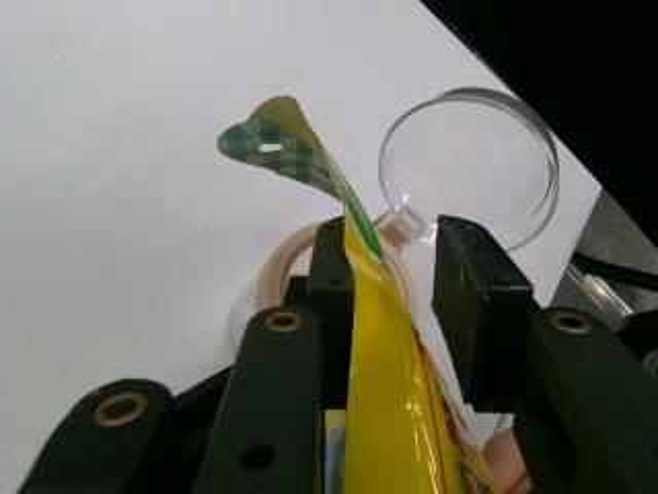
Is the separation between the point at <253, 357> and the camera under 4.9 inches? Yes.
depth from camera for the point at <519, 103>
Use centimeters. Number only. 17.3
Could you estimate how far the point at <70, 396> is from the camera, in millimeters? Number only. 239
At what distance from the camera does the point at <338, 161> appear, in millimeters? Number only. 354
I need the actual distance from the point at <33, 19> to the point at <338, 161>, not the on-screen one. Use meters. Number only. 0.222
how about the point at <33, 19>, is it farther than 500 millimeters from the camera No.
